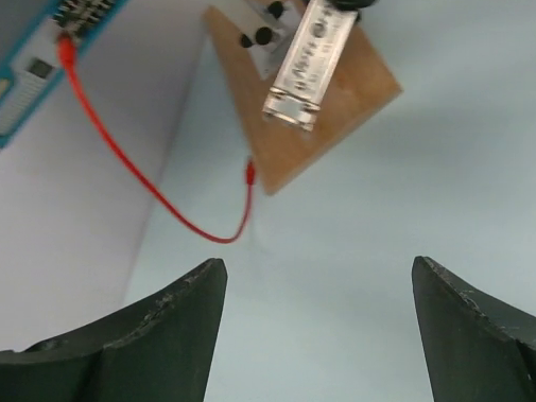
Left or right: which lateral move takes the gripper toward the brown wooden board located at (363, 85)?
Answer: right
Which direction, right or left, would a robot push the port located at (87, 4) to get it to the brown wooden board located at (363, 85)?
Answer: right
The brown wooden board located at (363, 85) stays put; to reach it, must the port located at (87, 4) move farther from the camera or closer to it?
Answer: farther
